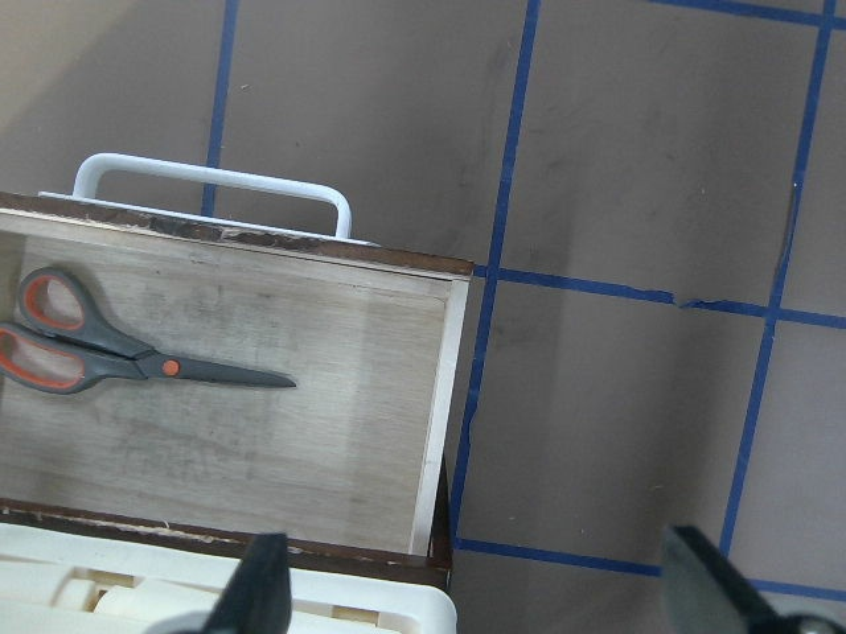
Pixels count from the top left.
Input: What advance is still needed to bring the fingertips level with the scissors located at (62, 357), in cm? Just the number.
Output: 23.8
Input: How far must the jaws travel forward to reach the level of the white plastic bar handle, in cm? Just the number.
Output: 21.6
Input: Up or down in my own frame, to aim at the white plastic bar handle?
Output: up
Input: pointing at the scissors located at (62, 357): required horizontal and vertical move
(Unit: cm)
Output: left by 25.1 / up by 0.8
